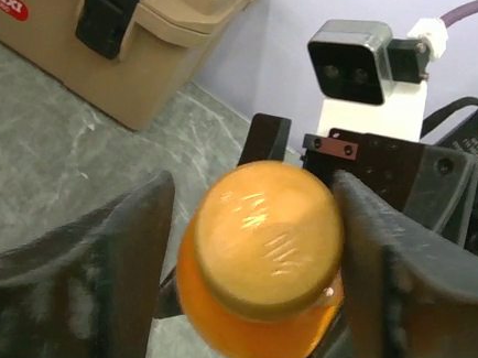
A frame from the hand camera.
- The gripper needs to line up with the small orange bottle at pixel (258, 280); what side-to-side move does that take?
- Right: 3 mm.
